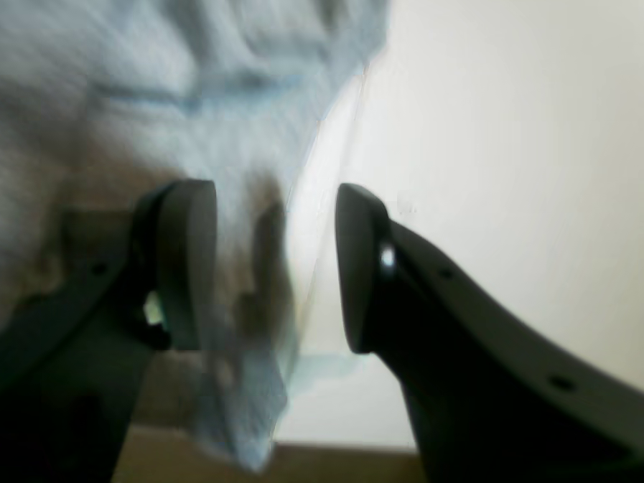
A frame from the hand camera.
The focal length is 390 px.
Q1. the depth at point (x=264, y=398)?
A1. about 17.8 cm

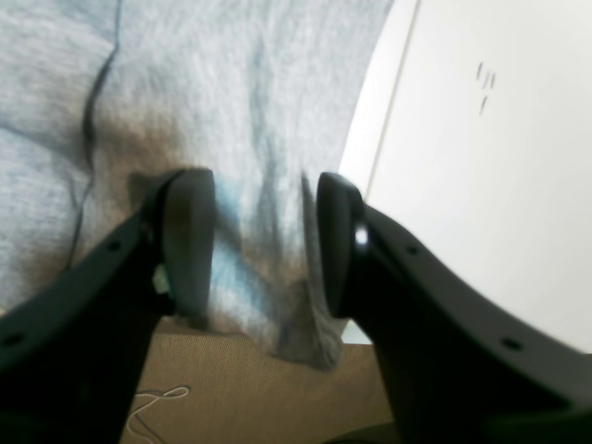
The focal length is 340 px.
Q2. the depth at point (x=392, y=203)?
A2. about 13.9 cm

